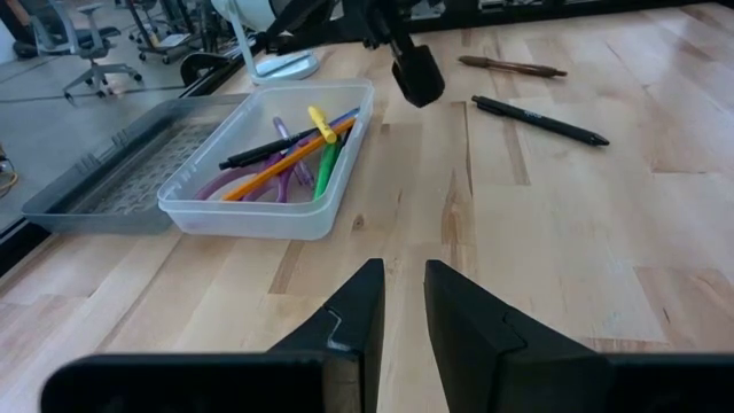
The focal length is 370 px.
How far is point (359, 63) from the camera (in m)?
0.540
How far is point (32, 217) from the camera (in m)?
0.306
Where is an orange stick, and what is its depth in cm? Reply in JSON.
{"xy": [256, 182], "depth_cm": 28.8}
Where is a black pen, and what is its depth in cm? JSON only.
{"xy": [493, 107], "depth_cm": 37.5}
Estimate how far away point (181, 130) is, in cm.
44.0
